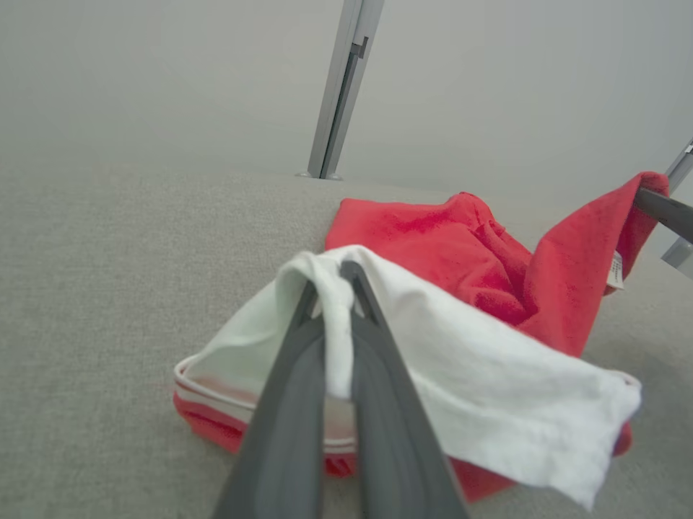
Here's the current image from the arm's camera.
camera depth of point column 638, row 189 ... 219 millimeters.
far object point column 22, row 105 vs point column 574, row 340 ... Point column 22, row 105.
distance from point column 168, row 175 to point column 460, row 229 ... 283 millimeters.
